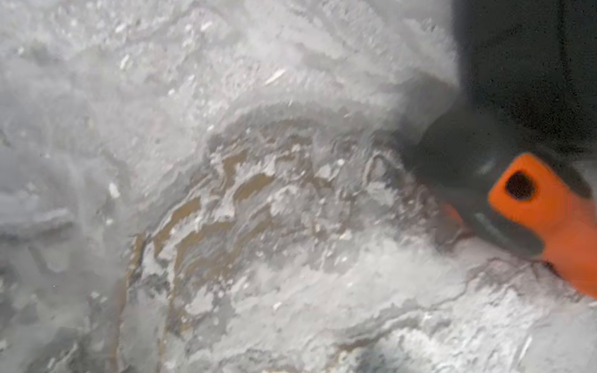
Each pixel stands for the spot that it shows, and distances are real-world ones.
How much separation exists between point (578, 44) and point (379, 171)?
0.06 m

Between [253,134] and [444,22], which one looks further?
[444,22]

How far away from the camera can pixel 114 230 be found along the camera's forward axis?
0.11 m

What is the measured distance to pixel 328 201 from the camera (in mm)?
147

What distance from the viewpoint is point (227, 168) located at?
0.13m

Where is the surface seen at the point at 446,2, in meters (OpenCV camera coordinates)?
(0.051, -0.062, 0.187)

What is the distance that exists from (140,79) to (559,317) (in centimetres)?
18.2

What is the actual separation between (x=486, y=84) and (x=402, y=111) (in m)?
0.03

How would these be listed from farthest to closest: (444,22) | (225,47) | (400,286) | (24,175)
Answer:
(444,22), (400,286), (225,47), (24,175)

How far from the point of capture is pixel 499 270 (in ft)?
0.61

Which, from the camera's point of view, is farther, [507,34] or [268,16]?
[507,34]

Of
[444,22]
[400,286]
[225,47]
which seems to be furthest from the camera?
[444,22]

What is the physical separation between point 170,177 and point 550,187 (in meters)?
0.11

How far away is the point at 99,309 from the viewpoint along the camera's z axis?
0.10 metres

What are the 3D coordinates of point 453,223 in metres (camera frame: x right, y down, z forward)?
(0.053, 0.014, 0.175)

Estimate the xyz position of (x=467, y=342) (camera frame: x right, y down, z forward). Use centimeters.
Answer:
(5.8, 5.3, 17.1)

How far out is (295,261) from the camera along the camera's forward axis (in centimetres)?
13.7

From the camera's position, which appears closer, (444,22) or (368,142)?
(368,142)

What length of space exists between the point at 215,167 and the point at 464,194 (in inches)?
2.95

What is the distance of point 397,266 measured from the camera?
15.8 centimetres

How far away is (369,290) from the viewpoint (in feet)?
0.49

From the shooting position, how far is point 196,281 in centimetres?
11.9
